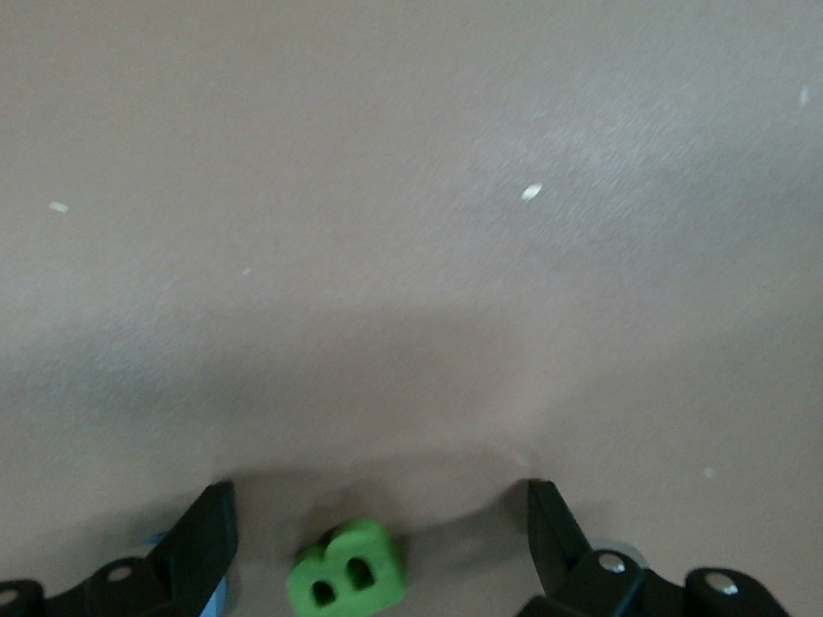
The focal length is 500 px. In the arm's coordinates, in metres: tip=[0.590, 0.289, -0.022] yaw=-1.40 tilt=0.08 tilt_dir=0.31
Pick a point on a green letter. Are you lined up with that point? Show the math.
Green letter: pixel (345, 573)
Going straight down, the gripper lands at: (381, 491)
Offset right in the picture ≈ -0.009 m
Offset up in the picture ≈ -0.014 m
Picture right, in the arm's axes = (cos(yaw), sin(yaw)) = (cos(-1.40), sin(-1.40)) = (0.170, -0.985)
Picture up, in the arm's axes = (-sin(yaw), cos(yaw)) = (0.985, 0.170)
Move = offset right × picture right + offset up × picture up = -0.009 × (0.170, -0.985) + (-0.014) × (0.985, 0.170) = (-0.015, 0.006) m
Goal = tip + move = (0.590, 0.289) + (-0.015, 0.006) = (0.575, 0.295) m
Length of the move = √((-0.015)² + 0.006²) = 0.016 m
Lined up (within 0.02 m)? 0.016 < 0.02, so yes
